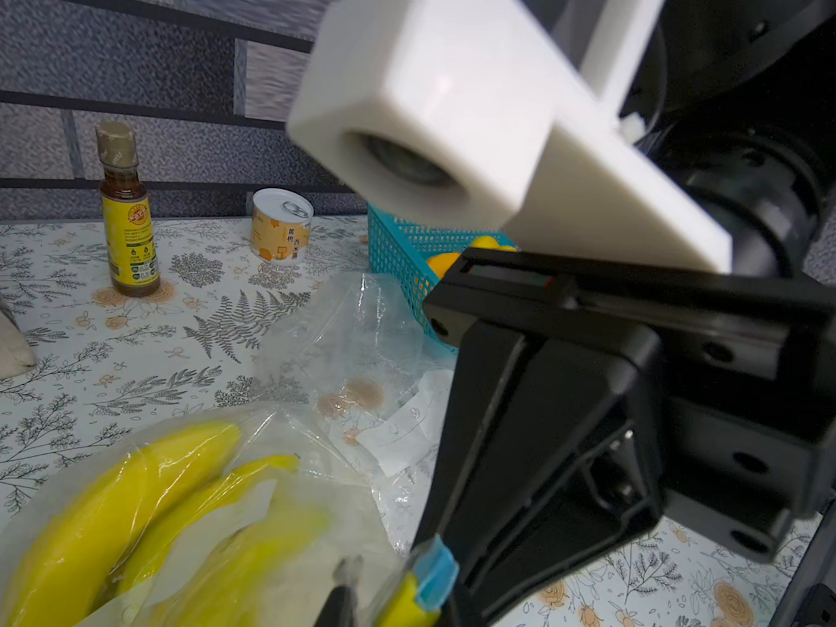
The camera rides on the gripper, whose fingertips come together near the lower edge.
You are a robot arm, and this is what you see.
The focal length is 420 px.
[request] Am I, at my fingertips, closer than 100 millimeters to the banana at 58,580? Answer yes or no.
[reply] No.
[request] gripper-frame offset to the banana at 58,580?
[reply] Left: 151 millimeters, down: 78 millimeters, forward: 66 millimeters.
